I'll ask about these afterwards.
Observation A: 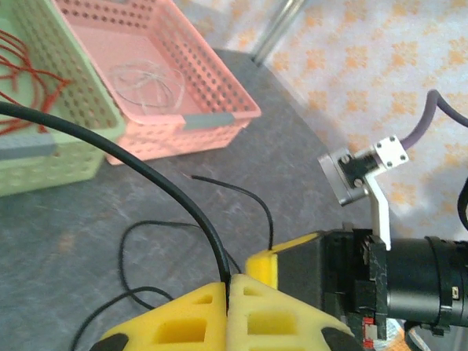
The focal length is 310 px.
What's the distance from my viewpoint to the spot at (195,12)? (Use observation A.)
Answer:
0.601 metres.
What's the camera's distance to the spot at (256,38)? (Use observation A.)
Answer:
0.776 metres.
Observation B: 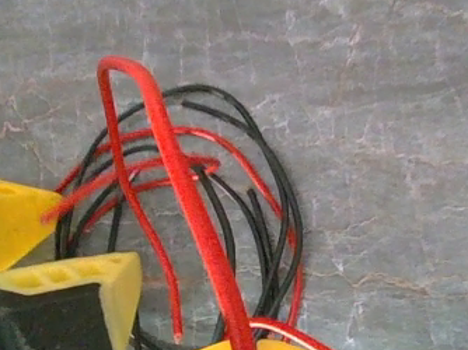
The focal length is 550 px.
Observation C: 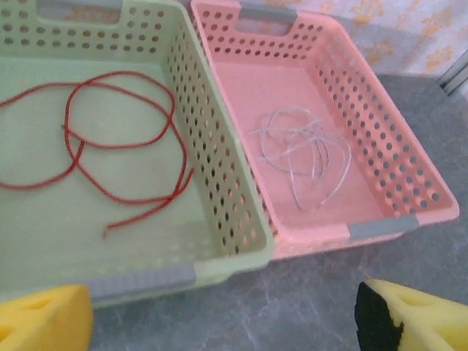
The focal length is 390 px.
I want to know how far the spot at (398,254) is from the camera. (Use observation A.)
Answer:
0.208 metres.
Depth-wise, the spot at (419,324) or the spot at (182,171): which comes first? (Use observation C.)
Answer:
The spot at (419,324).
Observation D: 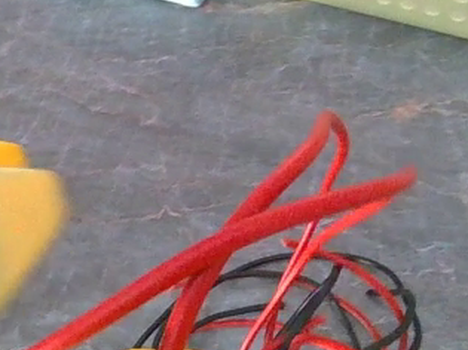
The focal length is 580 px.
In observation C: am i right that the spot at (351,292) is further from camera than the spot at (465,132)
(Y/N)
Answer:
N.
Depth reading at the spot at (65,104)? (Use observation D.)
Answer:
0.403 metres.
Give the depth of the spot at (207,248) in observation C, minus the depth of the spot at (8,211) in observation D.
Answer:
0.210 metres.
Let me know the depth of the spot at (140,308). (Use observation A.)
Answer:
0.267 metres.
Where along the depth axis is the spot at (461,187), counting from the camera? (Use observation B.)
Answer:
0.229 metres.
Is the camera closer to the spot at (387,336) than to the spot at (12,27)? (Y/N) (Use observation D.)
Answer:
Y.
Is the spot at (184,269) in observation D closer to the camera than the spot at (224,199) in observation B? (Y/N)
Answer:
Y.
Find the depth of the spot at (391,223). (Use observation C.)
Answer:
0.332 metres.
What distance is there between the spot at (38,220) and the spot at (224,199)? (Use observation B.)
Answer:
0.091 metres.
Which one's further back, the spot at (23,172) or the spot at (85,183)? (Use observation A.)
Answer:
The spot at (85,183).
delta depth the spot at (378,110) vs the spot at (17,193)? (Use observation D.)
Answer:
0.213 metres.
